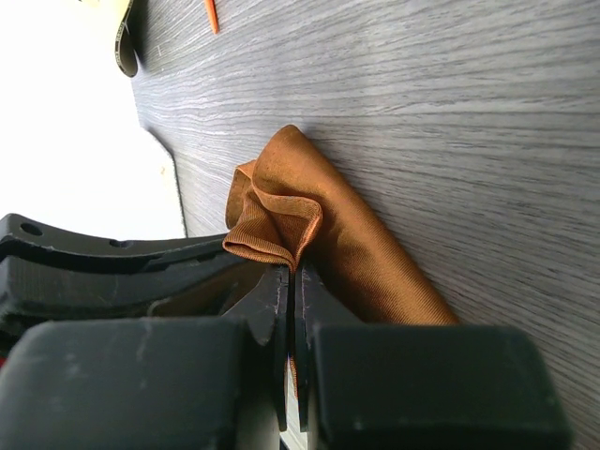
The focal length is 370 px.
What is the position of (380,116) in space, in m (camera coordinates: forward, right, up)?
(0.127, 0.027, 0.037)

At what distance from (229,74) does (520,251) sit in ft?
0.650

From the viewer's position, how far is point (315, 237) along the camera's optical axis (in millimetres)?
143

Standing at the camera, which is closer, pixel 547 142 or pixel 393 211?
pixel 547 142

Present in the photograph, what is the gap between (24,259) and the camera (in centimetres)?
12.8

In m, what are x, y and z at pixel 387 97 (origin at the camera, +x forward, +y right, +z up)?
(0.122, 0.029, 0.042)

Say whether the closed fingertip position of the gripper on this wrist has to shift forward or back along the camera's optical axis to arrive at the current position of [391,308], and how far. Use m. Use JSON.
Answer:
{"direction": "back", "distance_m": 0.025}

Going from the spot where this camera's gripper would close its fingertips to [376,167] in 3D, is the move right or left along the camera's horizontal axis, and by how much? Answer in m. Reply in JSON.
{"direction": "right", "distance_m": 0.030}

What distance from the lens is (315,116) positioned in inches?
6.33

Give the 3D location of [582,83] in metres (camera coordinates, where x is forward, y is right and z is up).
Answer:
(0.075, 0.058, 0.029)

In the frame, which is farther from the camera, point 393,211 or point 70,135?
point 70,135

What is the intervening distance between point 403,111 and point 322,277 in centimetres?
6.8

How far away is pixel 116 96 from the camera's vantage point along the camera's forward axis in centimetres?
62.1

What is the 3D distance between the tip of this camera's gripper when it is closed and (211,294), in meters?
0.038

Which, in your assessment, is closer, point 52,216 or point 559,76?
point 559,76

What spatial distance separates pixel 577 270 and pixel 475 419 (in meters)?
0.074

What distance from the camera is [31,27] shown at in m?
0.542

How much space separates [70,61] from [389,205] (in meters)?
0.647

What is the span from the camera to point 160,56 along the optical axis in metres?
0.369

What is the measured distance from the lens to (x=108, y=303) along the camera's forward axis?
4.86 inches

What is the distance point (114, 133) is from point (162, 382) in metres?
0.704

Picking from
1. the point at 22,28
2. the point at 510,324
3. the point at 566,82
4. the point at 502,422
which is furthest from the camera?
the point at 22,28

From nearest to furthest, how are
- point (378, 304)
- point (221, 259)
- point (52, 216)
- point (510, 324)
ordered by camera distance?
1. point (510, 324)
2. point (378, 304)
3. point (221, 259)
4. point (52, 216)

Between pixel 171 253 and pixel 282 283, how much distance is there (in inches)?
2.67

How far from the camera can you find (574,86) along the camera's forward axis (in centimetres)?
7.6

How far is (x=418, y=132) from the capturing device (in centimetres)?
11.4

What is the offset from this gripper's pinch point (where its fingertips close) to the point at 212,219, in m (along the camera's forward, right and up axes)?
(0.195, -0.081, 0.022)
